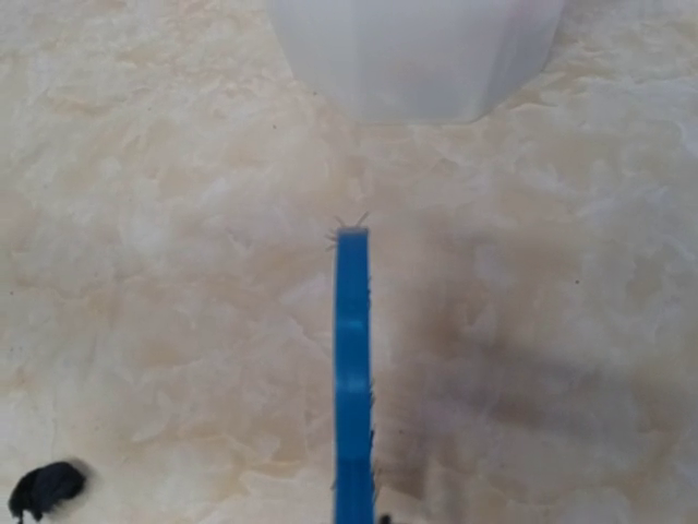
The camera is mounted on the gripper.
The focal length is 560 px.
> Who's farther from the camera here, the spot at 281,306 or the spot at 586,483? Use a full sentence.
In terms of distance to the camera, between the spot at 281,306 and the spot at 586,483 the larger belongs to the spot at 281,306.
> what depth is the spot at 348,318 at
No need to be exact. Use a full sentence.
From where the picture was taken, the spot at 348,318 is about 124 millimetres away.
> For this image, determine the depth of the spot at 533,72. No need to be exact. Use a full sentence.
Relative to the camera, the spot at 533,72 sits at a depth of 299 millimetres.
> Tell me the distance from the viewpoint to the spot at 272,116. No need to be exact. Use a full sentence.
The z-distance from the camera to the spot at 272,116 is 318 millimetres.
